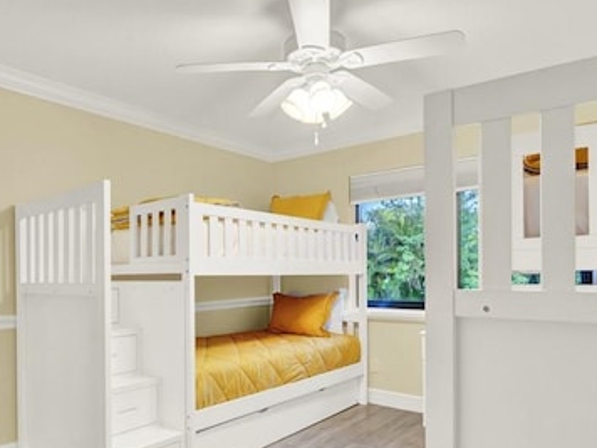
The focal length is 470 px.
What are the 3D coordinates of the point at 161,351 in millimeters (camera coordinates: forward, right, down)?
(2509, -765, 714)

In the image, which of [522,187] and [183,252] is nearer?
[522,187]

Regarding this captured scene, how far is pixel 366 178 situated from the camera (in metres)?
4.16

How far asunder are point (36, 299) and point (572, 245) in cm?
261

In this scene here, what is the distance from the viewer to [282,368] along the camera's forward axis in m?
2.97

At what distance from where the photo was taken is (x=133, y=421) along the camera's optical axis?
2.34 metres

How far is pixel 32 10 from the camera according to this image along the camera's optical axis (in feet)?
7.07

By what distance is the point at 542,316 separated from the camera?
0.90m

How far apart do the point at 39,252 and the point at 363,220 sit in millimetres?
2714

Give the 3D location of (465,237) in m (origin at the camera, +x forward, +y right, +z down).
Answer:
(3.55, 1.22, 0.11)

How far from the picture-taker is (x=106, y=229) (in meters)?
2.08

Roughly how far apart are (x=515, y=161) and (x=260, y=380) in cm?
195

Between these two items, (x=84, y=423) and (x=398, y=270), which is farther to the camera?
(x=398, y=270)

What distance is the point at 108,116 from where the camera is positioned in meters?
3.32

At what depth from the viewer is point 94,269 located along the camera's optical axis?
2107 mm

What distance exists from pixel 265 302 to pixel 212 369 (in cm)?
198

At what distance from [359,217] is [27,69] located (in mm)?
2787

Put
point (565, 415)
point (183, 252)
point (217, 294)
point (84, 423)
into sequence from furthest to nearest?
1. point (217, 294)
2. point (183, 252)
3. point (84, 423)
4. point (565, 415)

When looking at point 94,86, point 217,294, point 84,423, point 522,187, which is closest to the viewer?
point 522,187

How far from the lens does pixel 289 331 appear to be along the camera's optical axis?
390 centimetres

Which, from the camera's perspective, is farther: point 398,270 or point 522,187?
point 398,270

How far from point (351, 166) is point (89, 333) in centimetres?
274

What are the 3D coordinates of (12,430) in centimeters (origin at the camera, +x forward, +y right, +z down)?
(255, -168, 121)
